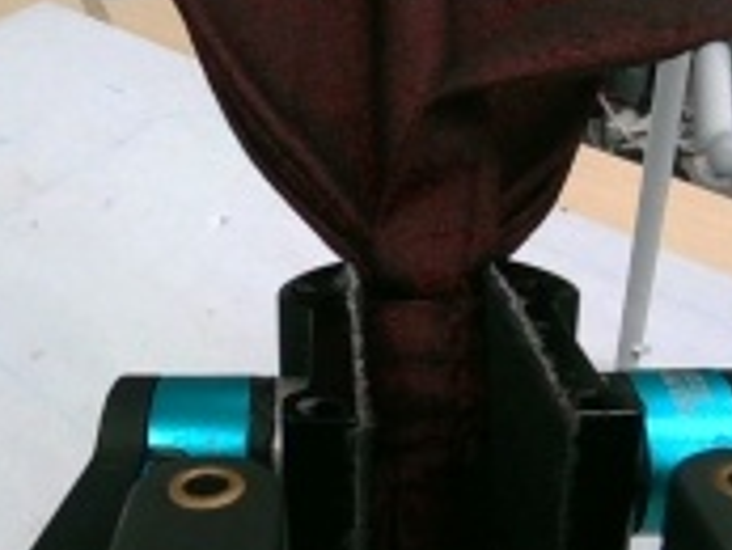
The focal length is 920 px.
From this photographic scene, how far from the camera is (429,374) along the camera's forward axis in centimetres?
10.4

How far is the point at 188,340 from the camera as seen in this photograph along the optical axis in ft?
1.153

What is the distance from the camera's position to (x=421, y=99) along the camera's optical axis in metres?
0.106

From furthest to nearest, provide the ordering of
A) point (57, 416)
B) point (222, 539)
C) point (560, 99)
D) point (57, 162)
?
point (57, 162), point (57, 416), point (560, 99), point (222, 539)

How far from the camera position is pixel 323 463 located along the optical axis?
78mm

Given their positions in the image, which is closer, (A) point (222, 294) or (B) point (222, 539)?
(B) point (222, 539)

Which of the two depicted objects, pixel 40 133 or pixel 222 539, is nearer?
pixel 222 539

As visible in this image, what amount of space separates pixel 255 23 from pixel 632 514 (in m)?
0.065

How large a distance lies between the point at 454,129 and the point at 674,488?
0.164 feet

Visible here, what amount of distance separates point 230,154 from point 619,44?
36.1 centimetres

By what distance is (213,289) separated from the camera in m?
0.373

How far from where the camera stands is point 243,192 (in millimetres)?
420

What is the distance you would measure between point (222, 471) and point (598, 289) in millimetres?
302

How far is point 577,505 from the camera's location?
0.261 ft

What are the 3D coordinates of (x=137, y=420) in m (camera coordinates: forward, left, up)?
(0.084, 0.021, -0.013)

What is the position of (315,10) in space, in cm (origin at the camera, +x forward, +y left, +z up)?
(10.5, 0.6, 3.0)

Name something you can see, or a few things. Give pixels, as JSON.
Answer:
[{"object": "dark red fabric bow tie", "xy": [425, 120]}]

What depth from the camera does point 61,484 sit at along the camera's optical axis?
0.999ft
